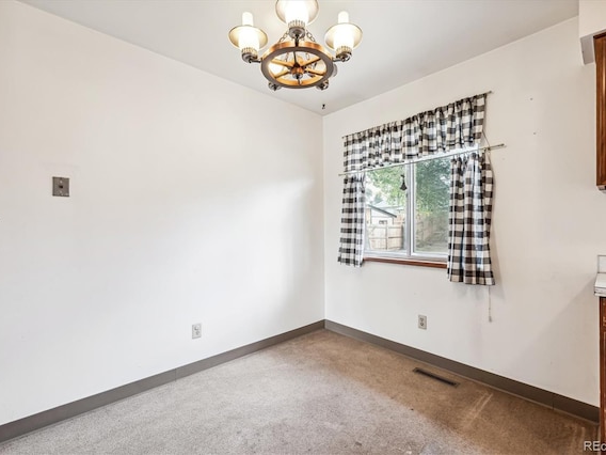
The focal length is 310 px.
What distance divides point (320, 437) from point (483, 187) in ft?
6.64

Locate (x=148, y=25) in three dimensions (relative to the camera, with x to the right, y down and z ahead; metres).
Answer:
(-1.01, -1.32, 2.07)

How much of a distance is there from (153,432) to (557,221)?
2.86 metres

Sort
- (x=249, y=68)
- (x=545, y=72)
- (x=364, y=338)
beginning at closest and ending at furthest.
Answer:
(x=545, y=72) → (x=249, y=68) → (x=364, y=338)

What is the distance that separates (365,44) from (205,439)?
9.06 feet

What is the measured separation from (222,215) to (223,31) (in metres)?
1.40

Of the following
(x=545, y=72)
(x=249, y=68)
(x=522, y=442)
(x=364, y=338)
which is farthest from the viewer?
(x=364, y=338)

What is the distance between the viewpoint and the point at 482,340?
2366 millimetres

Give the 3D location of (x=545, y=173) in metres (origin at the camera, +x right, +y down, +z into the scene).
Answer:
(1.63, -0.36, 2.05)

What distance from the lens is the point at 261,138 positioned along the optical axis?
3069 millimetres

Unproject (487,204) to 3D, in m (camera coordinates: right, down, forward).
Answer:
(1.37, -0.17, 2.28)

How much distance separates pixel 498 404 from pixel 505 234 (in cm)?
117

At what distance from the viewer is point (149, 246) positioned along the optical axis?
237 cm

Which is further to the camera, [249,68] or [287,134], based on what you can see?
[287,134]

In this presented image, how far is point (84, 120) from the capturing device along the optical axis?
2102 mm

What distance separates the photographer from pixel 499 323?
227 centimetres

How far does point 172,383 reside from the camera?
96.4 inches

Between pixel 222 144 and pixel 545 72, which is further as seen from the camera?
pixel 222 144

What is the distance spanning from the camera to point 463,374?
2.47 m

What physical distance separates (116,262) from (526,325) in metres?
2.90

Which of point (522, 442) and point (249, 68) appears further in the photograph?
point (249, 68)

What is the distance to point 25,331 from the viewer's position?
1.89 metres

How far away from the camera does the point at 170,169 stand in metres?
2.48
